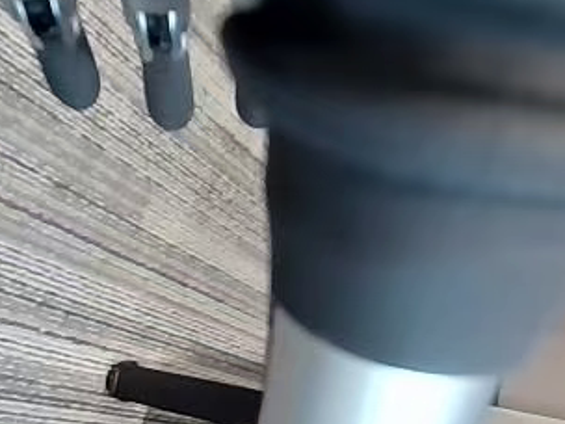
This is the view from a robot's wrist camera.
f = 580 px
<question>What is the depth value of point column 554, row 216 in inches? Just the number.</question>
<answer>2.6</answer>
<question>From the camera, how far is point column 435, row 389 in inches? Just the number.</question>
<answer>2.9</answer>
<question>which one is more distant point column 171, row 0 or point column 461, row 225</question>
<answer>point column 171, row 0</answer>
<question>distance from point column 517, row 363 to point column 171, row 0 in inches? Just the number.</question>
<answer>4.5</answer>
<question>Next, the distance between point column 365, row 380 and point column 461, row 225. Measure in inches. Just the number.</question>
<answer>0.9</answer>
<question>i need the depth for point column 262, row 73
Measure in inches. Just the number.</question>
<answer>2.7</answer>
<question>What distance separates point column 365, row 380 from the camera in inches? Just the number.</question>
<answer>2.9</answer>
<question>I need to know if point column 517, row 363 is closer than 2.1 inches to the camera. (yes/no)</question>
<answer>no</answer>
